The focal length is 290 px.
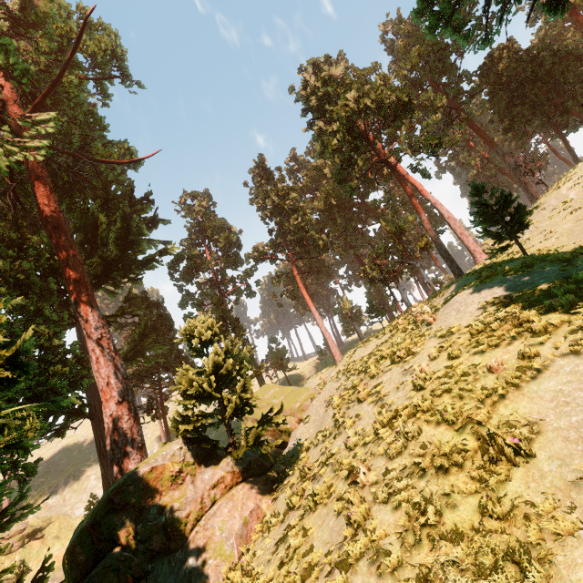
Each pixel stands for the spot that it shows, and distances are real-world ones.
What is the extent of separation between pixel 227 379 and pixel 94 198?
94.3ft

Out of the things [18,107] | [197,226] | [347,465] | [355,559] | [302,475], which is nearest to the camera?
[355,559]

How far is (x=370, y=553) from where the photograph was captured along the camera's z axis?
501cm

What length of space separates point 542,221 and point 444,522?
26.3m

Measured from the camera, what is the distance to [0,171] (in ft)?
45.8

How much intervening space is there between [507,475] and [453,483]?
0.87 m

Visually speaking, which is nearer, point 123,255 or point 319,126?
point 319,126

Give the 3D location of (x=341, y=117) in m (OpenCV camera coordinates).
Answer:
(3.73, -13.11, 21.91)

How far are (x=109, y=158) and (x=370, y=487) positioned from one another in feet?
102

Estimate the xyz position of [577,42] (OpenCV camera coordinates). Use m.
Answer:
(49.29, -42.87, 50.16)

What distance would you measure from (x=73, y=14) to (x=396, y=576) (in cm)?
4289

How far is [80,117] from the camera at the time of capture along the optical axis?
2689 cm

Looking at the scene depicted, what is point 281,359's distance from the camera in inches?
1897

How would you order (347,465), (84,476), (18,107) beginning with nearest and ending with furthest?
(347,465) < (18,107) < (84,476)

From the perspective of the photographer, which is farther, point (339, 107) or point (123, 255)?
point (123, 255)

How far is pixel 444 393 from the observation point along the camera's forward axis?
7340mm

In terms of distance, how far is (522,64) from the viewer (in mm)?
38250

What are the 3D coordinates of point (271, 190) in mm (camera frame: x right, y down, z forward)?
(-2780, -13651, 39531)

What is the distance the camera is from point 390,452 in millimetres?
6473

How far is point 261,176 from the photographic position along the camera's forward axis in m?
41.6

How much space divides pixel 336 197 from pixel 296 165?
12882mm

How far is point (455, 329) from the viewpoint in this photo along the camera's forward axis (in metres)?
9.75

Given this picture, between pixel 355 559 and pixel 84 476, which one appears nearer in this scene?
pixel 355 559
